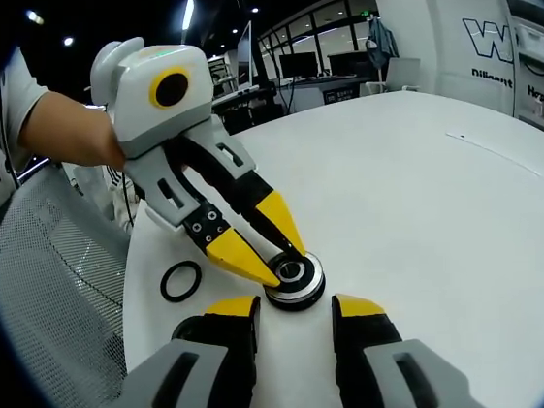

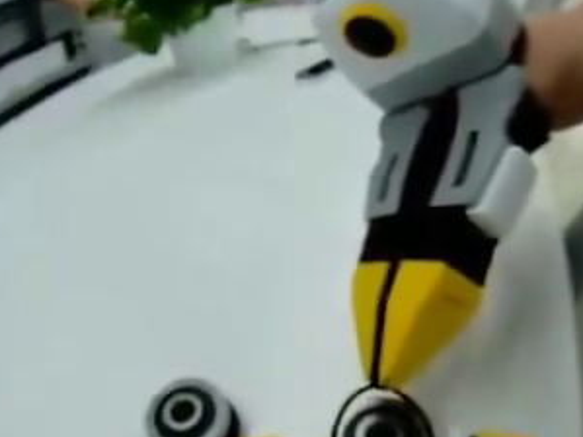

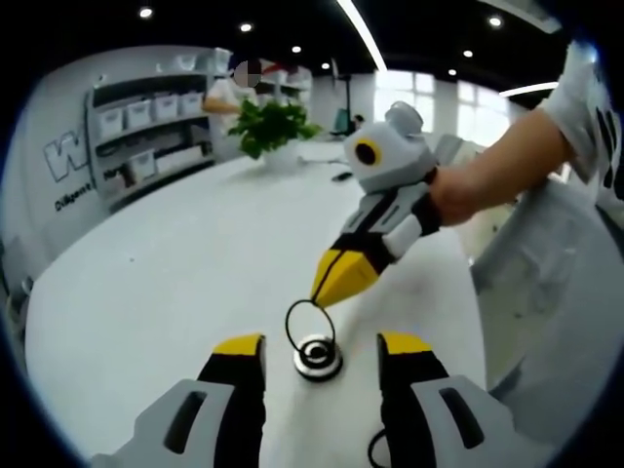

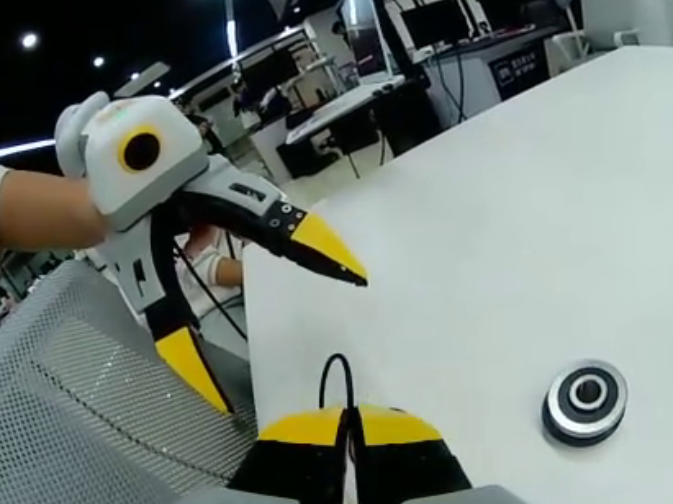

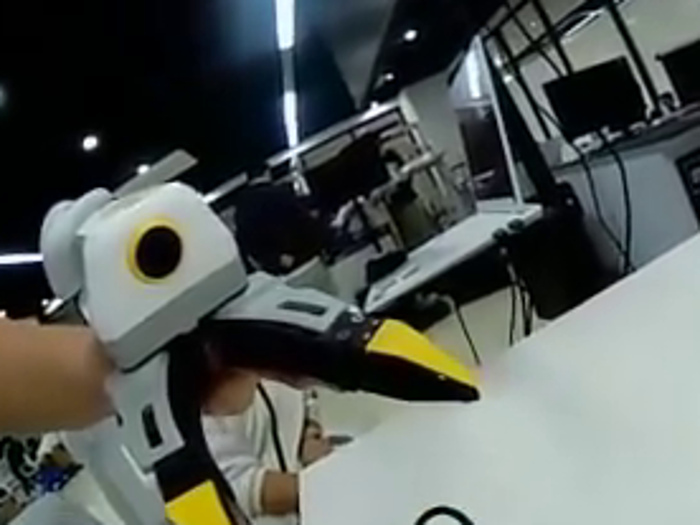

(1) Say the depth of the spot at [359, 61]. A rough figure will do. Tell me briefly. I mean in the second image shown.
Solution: Somewhere near 17 centimeters.
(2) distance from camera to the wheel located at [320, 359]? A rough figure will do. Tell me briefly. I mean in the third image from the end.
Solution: 15 centimeters or so.
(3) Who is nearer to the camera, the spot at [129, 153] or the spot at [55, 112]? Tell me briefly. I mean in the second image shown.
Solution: Should be the spot at [129, 153].
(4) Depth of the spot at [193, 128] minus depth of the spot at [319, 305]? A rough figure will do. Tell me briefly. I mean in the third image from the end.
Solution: About 198 centimeters further away.
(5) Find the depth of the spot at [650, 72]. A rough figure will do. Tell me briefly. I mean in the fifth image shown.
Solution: Looks like 357 centimeters.
